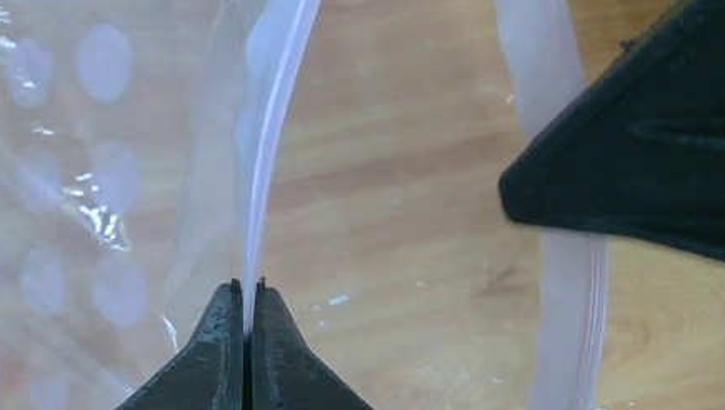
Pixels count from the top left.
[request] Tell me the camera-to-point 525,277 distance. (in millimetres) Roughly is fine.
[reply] 348 millimeters
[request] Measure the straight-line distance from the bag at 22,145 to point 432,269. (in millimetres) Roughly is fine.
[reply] 204 millimeters
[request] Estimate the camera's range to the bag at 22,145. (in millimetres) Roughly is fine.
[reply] 329 millimeters
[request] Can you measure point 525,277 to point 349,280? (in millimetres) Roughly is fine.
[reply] 82 millimeters
